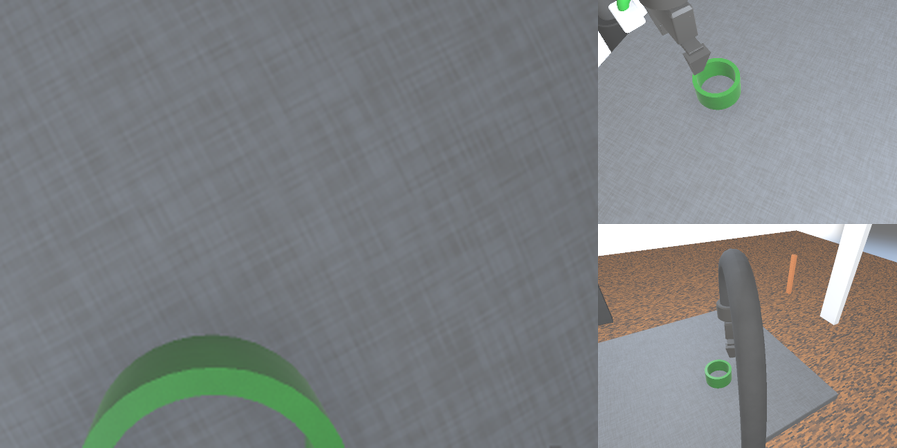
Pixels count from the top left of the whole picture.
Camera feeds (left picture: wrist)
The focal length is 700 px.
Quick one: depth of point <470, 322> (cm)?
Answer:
From the lens, point <470, 322> is about 27.6 cm away.
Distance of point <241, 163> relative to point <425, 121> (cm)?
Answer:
The estimated distance from point <241, 163> to point <425, 121> is 7.4 cm.
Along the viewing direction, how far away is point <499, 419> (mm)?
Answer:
Looking through the camera, point <499, 419> is about 281 mm away.
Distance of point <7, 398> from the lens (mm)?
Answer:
Seen from the camera, point <7, 398> lies at a depth of 250 mm.
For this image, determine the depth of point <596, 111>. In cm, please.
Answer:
In camera coordinates, point <596, 111> has a depth of 28.0 cm.
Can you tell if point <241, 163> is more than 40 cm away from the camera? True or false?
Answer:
False
